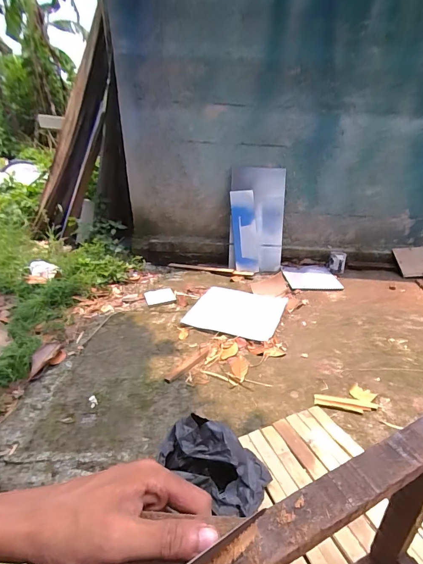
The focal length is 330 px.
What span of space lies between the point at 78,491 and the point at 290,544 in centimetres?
13.5

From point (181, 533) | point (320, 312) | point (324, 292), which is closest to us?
point (181, 533)

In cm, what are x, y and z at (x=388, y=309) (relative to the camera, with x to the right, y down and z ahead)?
(94.0, 15.0, 169.8)

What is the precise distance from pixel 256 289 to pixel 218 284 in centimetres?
23.6

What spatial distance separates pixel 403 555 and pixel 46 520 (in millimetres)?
395

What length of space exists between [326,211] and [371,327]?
98.0 cm

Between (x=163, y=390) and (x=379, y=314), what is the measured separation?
3.799 ft

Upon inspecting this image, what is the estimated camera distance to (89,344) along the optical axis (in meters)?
1.477

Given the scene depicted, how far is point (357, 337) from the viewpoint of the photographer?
150.0 cm

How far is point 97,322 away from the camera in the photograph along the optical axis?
1623 mm

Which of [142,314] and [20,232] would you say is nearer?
[142,314]

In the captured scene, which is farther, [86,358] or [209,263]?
[209,263]

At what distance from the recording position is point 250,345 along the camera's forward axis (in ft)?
4.703

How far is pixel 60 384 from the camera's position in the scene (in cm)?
124.6

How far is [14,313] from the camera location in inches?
68.65

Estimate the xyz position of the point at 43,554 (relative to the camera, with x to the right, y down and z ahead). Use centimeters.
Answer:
(-8.9, 14.5, 17.1)

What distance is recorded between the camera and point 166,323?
5.276ft

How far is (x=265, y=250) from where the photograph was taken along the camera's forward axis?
7.210 ft

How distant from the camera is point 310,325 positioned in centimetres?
158.9

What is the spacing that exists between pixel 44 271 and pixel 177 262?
0.790 meters

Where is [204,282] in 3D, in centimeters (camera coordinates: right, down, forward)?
(-3.5, 0.8, 203.8)

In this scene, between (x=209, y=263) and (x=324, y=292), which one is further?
(x=209, y=263)

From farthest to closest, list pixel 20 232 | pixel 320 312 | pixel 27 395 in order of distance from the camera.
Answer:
1. pixel 20 232
2. pixel 320 312
3. pixel 27 395
